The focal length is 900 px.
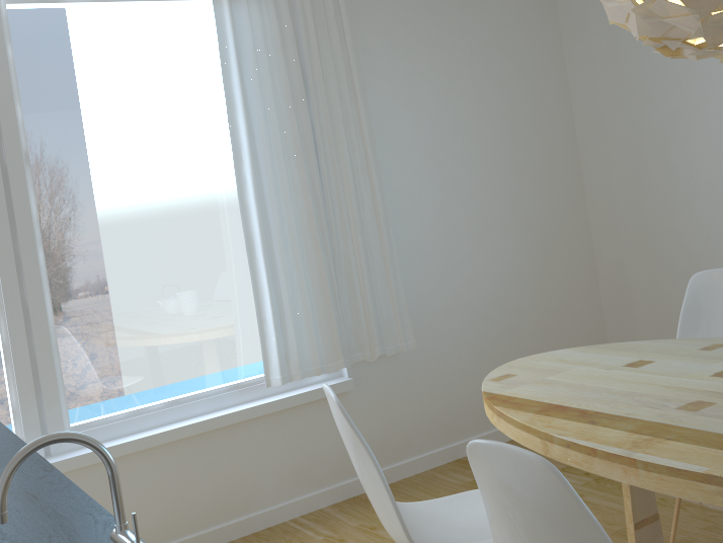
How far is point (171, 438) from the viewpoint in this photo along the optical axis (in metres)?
3.79

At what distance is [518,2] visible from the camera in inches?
191

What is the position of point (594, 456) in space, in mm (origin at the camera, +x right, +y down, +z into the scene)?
(548, 431, 2152)

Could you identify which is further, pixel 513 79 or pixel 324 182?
pixel 513 79

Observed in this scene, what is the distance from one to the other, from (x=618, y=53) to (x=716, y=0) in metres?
2.79

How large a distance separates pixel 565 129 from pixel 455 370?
1522 mm

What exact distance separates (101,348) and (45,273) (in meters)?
0.40

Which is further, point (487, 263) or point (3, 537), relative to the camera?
point (487, 263)

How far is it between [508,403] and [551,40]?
293 cm

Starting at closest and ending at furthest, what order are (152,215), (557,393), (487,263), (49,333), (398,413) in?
(557,393)
(49,333)
(152,215)
(398,413)
(487,263)

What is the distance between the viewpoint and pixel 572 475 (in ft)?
13.5

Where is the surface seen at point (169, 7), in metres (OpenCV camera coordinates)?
(-0.86, -1.18, 3.92)

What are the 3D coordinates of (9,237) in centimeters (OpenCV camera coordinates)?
(-140, -14, 356)

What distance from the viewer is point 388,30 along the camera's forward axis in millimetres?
4403

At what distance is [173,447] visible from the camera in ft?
12.6

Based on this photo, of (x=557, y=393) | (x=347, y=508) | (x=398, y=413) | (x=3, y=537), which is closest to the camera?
(x=3, y=537)

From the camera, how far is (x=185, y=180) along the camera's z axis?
156 inches

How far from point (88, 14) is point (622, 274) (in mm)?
3085

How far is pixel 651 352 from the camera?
3026 mm

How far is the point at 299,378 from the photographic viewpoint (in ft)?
13.2

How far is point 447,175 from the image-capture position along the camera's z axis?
459 cm

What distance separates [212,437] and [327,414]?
0.57 m
